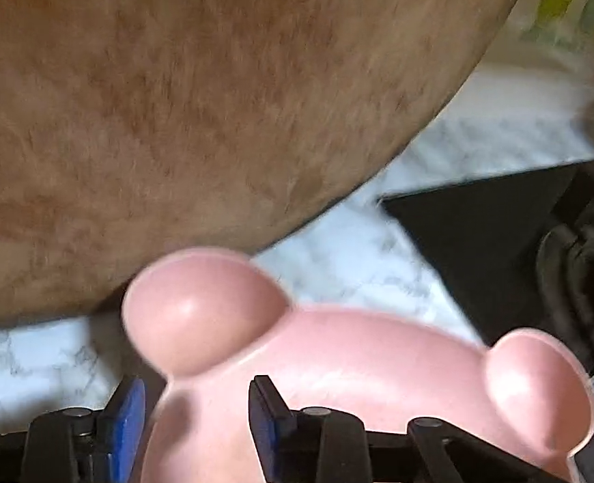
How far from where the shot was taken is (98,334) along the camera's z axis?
0.222 metres

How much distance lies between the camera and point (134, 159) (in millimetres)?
171

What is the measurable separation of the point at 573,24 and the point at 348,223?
1.422 ft

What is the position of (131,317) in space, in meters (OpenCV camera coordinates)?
(-0.066, 0.031, 0.197)

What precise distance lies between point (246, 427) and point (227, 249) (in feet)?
0.290

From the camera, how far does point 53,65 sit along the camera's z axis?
0.408 ft

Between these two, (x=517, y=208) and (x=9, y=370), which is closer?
(x=9, y=370)

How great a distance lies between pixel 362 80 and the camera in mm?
218

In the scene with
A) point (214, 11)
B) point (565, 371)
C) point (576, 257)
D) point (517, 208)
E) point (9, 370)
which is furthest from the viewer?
point (517, 208)

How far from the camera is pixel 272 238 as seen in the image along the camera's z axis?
0.269 m

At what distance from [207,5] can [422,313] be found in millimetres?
212

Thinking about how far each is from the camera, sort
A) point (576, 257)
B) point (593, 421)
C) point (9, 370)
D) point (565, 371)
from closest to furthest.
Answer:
1. point (9, 370)
2. point (593, 421)
3. point (565, 371)
4. point (576, 257)

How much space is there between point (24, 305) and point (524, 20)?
514 millimetres

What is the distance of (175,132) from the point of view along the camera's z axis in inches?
6.83

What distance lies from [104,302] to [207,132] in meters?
0.096

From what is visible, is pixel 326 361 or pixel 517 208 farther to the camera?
pixel 517 208

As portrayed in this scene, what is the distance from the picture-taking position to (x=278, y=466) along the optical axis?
4.15 inches

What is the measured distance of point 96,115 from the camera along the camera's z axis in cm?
14.7

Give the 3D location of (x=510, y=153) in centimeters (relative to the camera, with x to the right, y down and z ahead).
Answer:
(22.1, -8.9, 48.5)

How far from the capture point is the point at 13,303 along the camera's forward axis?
0.182 meters

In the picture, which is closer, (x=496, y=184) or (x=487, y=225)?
(x=487, y=225)

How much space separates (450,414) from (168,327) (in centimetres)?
14.1

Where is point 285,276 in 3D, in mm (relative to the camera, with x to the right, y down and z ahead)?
(-6, 19, 281)
